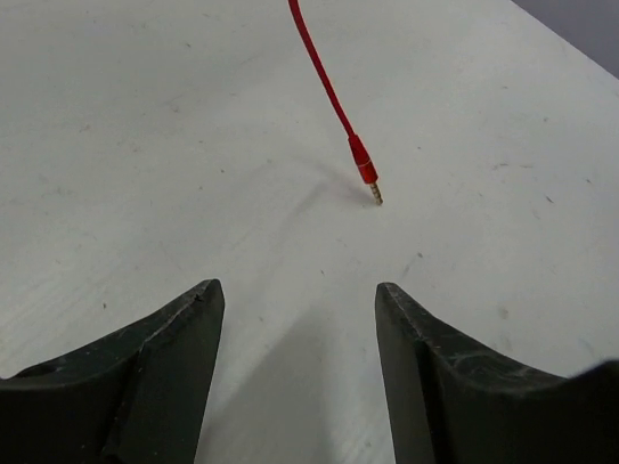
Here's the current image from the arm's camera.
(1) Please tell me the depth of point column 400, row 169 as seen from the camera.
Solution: About 23.6 centimeters.
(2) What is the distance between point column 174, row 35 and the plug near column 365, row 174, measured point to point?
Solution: About 12.1 centimeters.
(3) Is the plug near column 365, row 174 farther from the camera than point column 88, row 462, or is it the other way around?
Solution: The plug near column 365, row 174.
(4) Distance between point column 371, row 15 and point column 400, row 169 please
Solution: About 13.7 centimeters.
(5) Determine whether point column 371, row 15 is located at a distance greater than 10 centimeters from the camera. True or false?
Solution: True.
